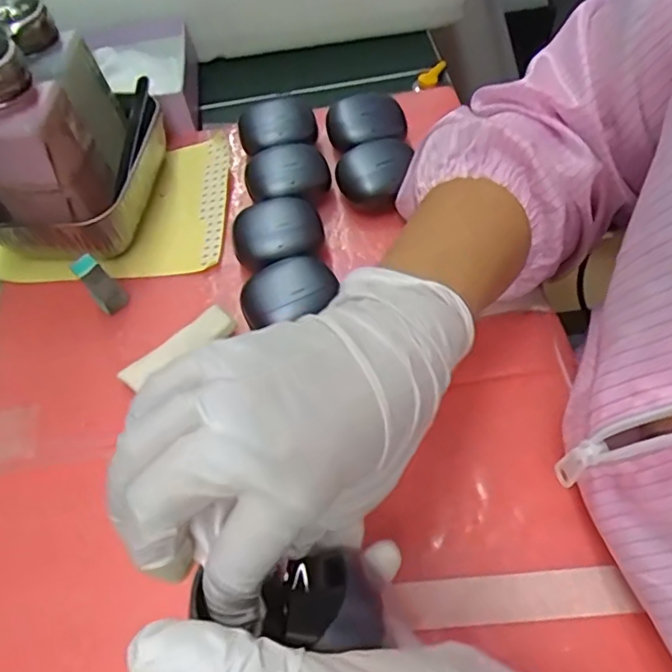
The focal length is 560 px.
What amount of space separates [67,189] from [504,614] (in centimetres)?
32.0

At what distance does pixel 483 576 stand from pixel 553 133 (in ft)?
0.741

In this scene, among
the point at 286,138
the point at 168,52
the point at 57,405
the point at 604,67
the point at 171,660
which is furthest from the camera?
the point at 168,52

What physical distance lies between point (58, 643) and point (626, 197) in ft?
1.173

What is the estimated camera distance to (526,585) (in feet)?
0.824

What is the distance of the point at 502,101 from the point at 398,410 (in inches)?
8.15

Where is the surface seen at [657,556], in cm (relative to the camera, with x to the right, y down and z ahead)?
(11.8, 8.1, 20.4)

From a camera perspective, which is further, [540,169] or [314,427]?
[540,169]

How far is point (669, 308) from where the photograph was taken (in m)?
0.198

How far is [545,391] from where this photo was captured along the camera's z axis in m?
0.308

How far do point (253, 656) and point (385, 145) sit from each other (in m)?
0.325

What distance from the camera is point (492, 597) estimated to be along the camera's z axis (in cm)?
25.0

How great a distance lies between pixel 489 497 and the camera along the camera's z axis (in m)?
0.275

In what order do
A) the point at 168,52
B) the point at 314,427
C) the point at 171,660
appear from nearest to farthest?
the point at 171,660, the point at 314,427, the point at 168,52

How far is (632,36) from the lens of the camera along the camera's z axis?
258mm

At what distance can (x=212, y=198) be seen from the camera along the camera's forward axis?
395 mm

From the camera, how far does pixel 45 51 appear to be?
0.322 metres

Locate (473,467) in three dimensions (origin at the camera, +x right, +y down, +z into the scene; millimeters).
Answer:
(69, 66, 282)

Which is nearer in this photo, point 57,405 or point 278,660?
point 278,660

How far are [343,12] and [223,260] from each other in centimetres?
28.3

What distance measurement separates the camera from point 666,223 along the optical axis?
201 mm

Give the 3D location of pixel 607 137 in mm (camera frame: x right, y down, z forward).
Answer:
(138, -101, 284)

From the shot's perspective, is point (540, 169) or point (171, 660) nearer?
point (171, 660)
